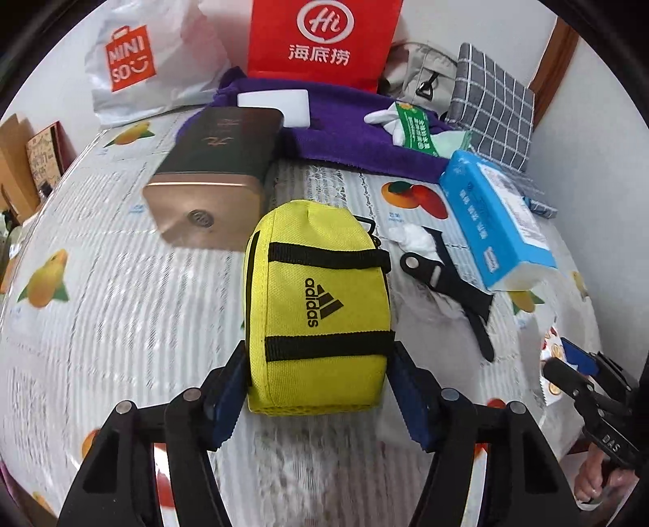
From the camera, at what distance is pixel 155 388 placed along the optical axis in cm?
11.7

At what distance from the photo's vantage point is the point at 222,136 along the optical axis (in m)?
0.146

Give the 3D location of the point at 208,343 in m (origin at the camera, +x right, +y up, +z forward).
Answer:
(-0.068, -0.038, 0.139)

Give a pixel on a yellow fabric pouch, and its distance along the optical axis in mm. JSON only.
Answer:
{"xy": [320, 292], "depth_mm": 112}

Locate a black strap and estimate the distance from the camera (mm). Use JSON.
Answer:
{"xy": [446, 279], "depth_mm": 183}

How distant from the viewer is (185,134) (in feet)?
0.480

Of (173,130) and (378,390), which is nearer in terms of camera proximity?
(378,390)

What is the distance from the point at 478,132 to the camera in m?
0.329

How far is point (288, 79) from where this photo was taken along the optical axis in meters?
0.303

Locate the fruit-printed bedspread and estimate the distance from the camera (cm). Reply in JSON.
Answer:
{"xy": [121, 292], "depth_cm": 14.0}

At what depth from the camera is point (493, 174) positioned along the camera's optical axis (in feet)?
0.705

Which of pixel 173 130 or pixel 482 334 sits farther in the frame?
pixel 173 130

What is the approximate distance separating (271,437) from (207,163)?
0.544 feet

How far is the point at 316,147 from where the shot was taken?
0.725 ft

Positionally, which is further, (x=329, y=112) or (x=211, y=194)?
(x=329, y=112)

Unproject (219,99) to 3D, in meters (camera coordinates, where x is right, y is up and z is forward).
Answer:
(-0.117, 0.212, 0.214)

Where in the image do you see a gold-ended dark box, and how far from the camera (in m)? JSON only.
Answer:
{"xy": [211, 178], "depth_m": 0.124}

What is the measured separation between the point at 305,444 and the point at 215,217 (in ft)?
0.484

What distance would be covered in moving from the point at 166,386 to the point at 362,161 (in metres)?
0.260

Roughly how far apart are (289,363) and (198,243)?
120 mm

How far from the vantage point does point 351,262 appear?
0.124 metres
